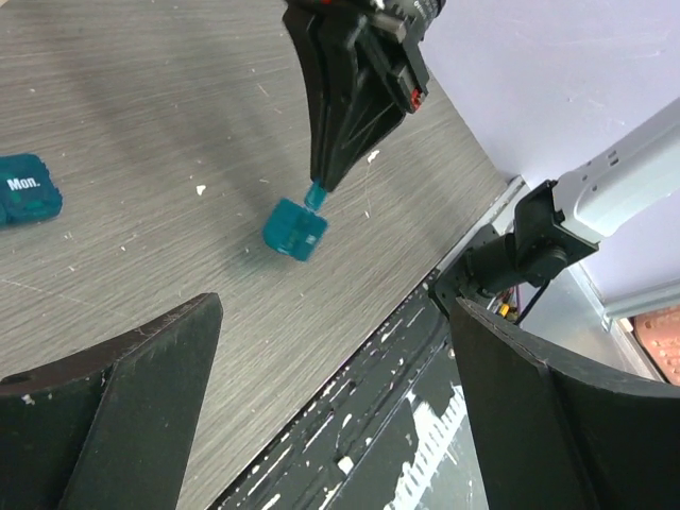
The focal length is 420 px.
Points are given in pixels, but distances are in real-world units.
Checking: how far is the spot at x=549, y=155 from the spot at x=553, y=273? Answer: distance from the spot at x=549, y=155 to the spot at x=553, y=273 is roughly 36.8cm
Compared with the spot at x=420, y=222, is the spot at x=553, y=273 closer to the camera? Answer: yes
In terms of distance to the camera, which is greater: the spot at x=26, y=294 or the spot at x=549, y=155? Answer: Measured from the camera, the farther of the spot at x=26, y=294 and the spot at x=549, y=155 is the spot at x=549, y=155.
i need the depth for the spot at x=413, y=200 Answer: The depth of the spot at x=413, y=200 is 52.2cm.
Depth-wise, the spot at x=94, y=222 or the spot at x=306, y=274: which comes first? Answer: Out of the spot at x=94, y=222 and the spot at x=306, y=274, closest to the camera is the spot at x=94, y=222.
